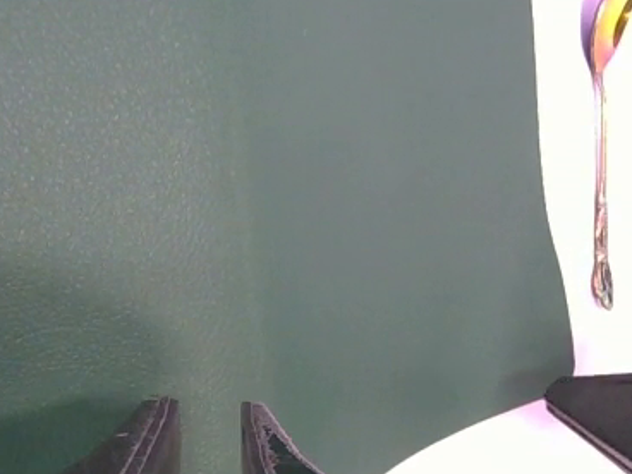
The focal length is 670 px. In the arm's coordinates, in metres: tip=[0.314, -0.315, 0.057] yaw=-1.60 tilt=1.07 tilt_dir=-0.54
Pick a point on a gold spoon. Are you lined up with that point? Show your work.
Gold spoon: at (613, 9)
Where the gripper would land if lowered vertically: (115, 394)
Offset right in the image ≈ 0.302 m
Offset up in the image ≈ 0.191 m
Image right, in the arm's axes = (cos(yaw), sin(yaw)) = (cos(-1.60), sin(-1.60)) = (-0.029, -1.000)
Image up, in the arm's axes = (-sin(yaw), cos(yaw)) = (1.000, -0.029)
Move = offset right × image right + offset up × image up = 0.302 × (-0.029, -1.000) + 0.191 × (1.000, -0.029) = (0.182, -0.308) m
New position = tip + move = (0.314, -0.315) + (0.182, -0.308) = (0.496, -0.623) m
Distance to move = √(0.182² + (-0.308)²) = 0.358 m
Lined up (within 0.02 m)? 0.358 ≥ 0.02, so no
